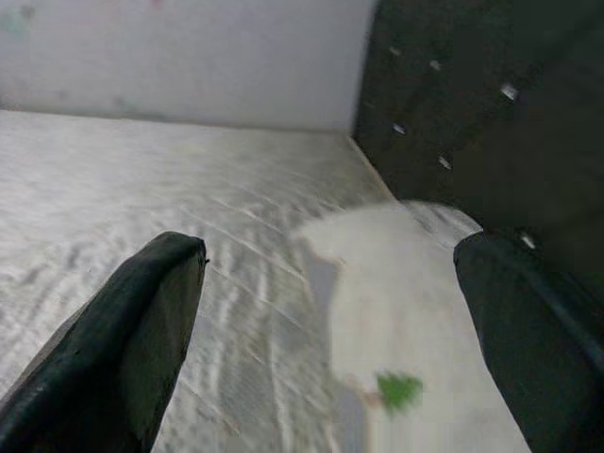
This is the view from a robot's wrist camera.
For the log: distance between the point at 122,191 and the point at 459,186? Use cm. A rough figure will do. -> ~74 cm
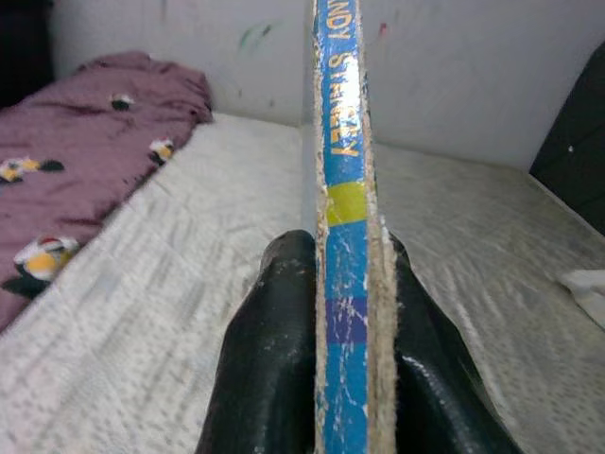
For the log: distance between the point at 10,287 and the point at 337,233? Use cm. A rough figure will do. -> ~63 cm
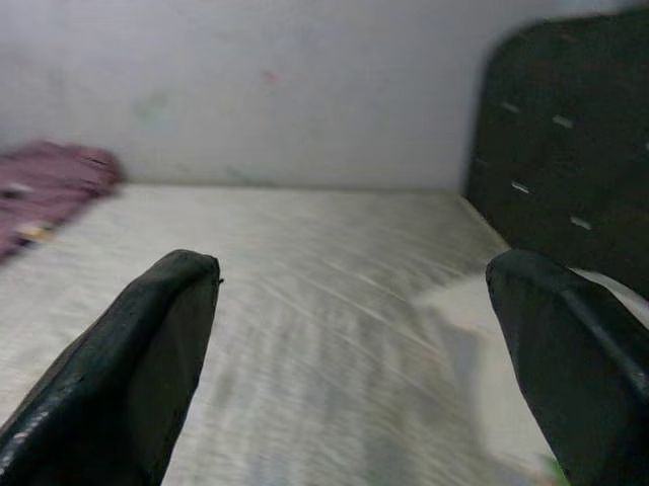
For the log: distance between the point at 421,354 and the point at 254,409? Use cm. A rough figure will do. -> ~29 cm
